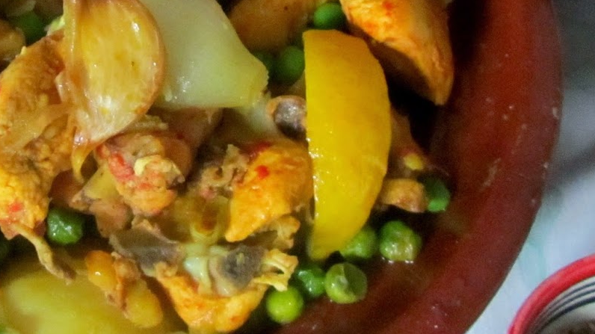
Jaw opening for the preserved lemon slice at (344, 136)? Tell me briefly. Somewhere near 1.9 centimetres.
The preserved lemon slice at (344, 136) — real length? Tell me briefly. around 5.1 centimetres
